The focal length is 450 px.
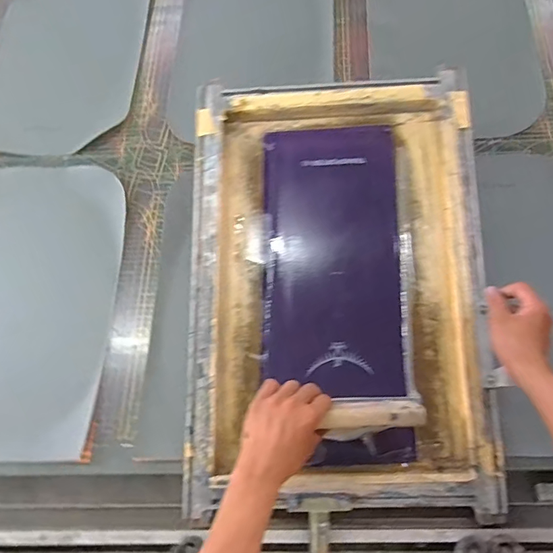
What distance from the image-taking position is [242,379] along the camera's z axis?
0.66 metres

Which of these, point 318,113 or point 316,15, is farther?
point 316,15

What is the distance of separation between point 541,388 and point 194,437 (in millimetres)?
450

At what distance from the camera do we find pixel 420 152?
27.79 inches

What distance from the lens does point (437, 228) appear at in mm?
668

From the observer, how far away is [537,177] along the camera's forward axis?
0.74 metres

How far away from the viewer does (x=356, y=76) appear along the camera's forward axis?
0.90 metres

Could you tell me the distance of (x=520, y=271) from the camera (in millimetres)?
761

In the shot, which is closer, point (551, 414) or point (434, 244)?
point (551, 414)

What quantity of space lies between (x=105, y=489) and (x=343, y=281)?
1.479ft

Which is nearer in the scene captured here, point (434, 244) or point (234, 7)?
point (434, 244)

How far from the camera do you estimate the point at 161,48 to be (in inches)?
38.92

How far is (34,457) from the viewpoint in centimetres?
68.2

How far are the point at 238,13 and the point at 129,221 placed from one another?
50.6 cm

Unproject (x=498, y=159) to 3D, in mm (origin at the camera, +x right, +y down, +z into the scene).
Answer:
(396, -206, 780)

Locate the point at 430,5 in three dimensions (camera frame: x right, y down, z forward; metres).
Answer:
(0.371, -0.643, 1.092)

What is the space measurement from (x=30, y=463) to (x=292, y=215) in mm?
530

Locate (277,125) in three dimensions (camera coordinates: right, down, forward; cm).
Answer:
(0.6, -24.4, 76.3)

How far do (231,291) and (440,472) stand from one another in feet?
1.30

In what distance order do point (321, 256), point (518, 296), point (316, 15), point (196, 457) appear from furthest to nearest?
point (316, 15)
point (321, 256)
point (196, 457)
point (518, 296)

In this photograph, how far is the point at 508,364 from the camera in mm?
514

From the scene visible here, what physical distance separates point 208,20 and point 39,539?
0.97 metres

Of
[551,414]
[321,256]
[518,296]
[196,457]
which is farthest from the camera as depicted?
[321,256]
